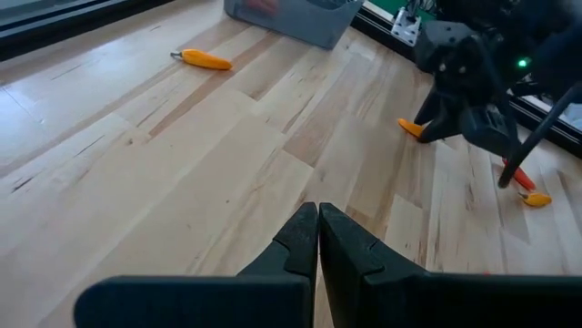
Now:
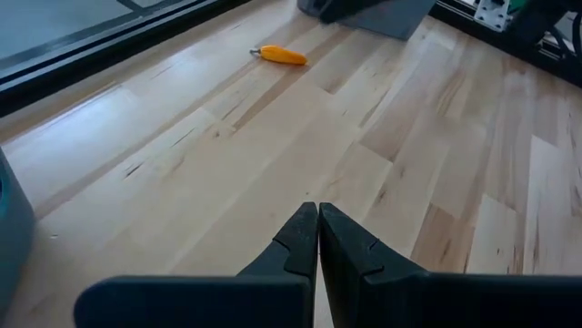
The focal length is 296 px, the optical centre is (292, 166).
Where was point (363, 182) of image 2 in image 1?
[284, 188]
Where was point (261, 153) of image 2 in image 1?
[179, 161]
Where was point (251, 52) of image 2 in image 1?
[172, 55]
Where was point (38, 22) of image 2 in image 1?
out of view
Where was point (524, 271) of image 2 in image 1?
[427, 262]
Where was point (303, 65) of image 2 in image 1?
[227, 70]
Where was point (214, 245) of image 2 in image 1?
[122, 262]
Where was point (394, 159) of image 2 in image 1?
[315, 164]
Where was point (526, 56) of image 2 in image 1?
[433, 69]
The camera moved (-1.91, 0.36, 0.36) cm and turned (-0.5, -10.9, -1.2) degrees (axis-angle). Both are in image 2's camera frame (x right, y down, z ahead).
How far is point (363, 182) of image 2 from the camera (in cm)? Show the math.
Match in image 1: (284, 188)
Lens distortion: small
With the camera's turn undone = (284, 188) rotated by (0.5, 10.9, 1.2) degrees = (340, 186)
Parallax in x = 340 - 363 = -23 px
Pixels from centre = 340 - 292 = 48 px
Depth = (focal length * move right - pixels from centre * move ahead) / parallax = (296 * (-1.91) - 48 * 0.36) / (-23) = (-565.36 - 17.28) / (-23) = -582.64 / (-23) = 25.3 cm
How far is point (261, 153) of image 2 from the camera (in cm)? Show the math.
Match in image 1: (179, 161)
Lens distortion: small
With the camera's turn undone = (179, 161) rotated by (0.5, 10.9, 1.2) degrees = (240, 157)
Parallax in x = 240 - 261 = -21 px
Pixels from centre = 240 - 292 = -52 px
Depth = (focal length * move right - pixels from centre * move ahead) / parallax = (296 * (-1.91) - (-52) * 0.36) / (-21) = (-565.36 - (-18.72)) / (-21) = -546.64 / (-21) = 26.0 cm
